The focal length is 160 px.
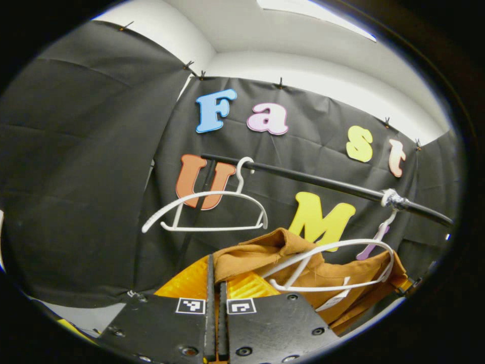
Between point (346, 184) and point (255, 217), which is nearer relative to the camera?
point (346, 184)

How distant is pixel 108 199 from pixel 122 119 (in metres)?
0.47

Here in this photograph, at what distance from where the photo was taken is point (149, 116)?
28.33 inches

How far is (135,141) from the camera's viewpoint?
26.56 inches

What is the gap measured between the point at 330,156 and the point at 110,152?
1.08m

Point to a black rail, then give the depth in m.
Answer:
[325,184], 0.239 m

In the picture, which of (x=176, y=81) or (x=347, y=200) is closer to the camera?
(x=347, y=200)

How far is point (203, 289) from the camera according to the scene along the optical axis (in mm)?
80

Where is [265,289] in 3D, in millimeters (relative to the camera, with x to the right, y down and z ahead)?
(18, 78, 82)

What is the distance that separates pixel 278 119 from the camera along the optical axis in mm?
804

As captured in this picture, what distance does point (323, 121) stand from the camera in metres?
0.78

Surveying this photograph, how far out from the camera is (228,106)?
0.85 metres

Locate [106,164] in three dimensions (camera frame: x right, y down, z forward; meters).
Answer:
(-0.626, -0.100, 0.547)

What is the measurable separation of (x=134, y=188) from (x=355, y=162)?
3.869 feet

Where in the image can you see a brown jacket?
[281, 245]

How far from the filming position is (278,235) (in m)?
0.16

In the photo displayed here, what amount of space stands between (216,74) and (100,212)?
1344 millimetres

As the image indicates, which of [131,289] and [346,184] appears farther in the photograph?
[131,289]

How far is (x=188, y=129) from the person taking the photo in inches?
34.01
